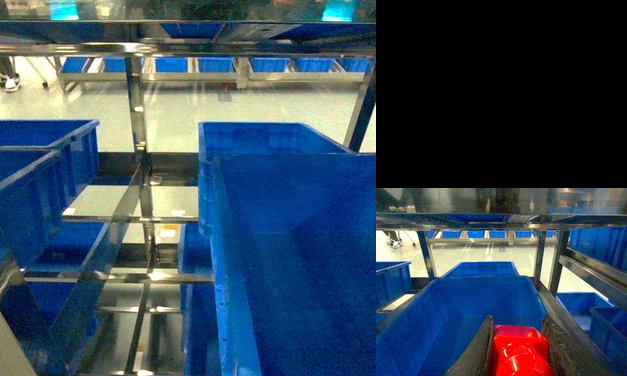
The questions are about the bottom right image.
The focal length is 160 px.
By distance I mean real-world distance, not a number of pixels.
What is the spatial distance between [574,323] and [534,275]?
0.49 metres

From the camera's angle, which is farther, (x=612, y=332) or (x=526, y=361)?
(x=612, y=332)

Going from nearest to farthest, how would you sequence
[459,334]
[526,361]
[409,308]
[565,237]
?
1. [526,361]
2. [409,308]
3. [459,334]
4. [565,237]

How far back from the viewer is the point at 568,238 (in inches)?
33.61

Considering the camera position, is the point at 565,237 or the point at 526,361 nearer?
the point at 526,361

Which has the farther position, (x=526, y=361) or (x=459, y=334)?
(x=459, y=334)

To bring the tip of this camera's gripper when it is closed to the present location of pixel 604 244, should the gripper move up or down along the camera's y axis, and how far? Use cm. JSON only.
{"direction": "up", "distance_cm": 18.9}

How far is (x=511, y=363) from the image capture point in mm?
69

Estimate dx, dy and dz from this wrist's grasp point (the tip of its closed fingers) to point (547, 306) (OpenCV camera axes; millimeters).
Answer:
(200, 74, 651)

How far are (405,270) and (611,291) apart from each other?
104.2 centimetres

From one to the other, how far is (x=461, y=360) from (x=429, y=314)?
455mm

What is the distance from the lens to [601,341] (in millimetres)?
639

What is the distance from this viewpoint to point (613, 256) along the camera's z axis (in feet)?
1.85

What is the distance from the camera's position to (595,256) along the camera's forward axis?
690 millimetres

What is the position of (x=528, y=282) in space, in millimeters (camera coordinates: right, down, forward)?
(81, -12, 520)

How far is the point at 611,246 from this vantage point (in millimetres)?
583

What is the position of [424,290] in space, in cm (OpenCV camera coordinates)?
(-24.0, 1.3, 47.7)

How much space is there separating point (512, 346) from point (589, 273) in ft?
2.10

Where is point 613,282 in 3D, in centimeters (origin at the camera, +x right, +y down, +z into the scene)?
(36.0, -1.2, 51.4)

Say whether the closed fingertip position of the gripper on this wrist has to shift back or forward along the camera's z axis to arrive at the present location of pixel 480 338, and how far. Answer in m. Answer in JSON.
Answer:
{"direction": "back", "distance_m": 0.027}

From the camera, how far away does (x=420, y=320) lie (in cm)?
42.2

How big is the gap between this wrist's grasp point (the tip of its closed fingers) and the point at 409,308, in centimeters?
36.7

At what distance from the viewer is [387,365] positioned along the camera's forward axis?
11.64 inches

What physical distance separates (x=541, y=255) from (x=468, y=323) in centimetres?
60.3

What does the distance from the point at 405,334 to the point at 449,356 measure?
153mm

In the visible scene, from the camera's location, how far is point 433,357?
17.51 inches

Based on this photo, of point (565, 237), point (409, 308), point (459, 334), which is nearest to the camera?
point (409, 308)
